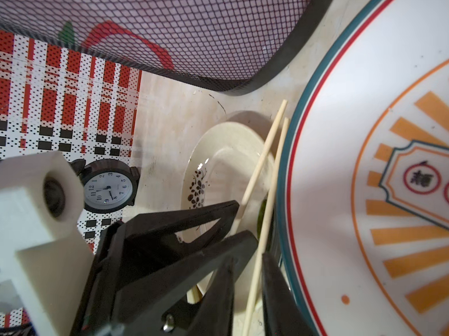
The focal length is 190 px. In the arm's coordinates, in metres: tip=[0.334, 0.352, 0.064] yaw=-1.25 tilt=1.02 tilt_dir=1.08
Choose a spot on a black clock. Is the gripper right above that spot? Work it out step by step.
Black clock: at (107, 189)
Going straight down, the gripper lands at: (286, 259)
Offset right in the picture ≈ -0.424 m
Offset up in the picture ≈ 0.055 m
Picture right, in the arm's axes = (cos(yaw), sin(yaw)) = (cos(-1.25), sin(-1.25)) = (0.315, -0.949)
Picture up, in the arm's axes = (-sin(yaw), cos(yaw)) = (0.949, 0.315)
Move = offset right × picture right + offset up × picture up = -0.424 × (0.315, -0.949) + 0.055 × (0.949, 0.315) = (-0.081, 0.420) m
Goal = tip + move = (0.334, 0.352) + (-0.081, 0.420) = (0.253, 0.772) m
Distance to move = √((-0.081)² + 0.420²) = 0.428 m
Lined up (within 0.02 m)? 0.428 ≥ 0.02, so no
